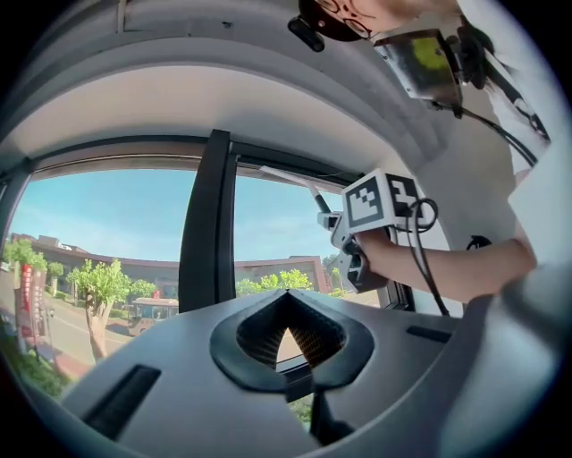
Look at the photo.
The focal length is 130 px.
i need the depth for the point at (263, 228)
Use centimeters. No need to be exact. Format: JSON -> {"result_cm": 57}
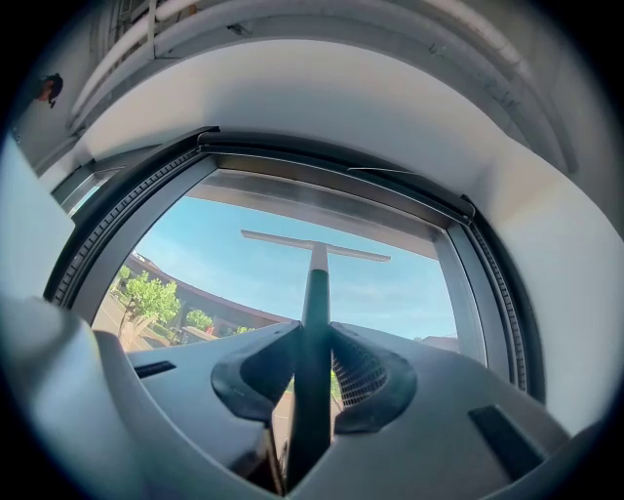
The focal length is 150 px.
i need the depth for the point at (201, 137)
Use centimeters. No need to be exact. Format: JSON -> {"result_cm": 28}
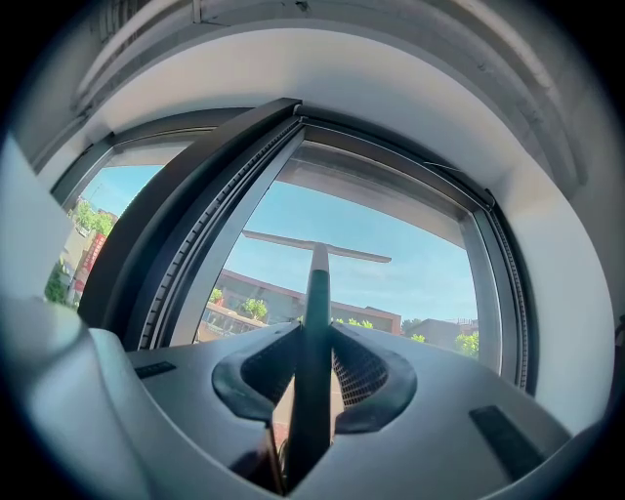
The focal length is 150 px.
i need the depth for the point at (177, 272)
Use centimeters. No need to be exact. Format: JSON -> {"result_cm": 13}
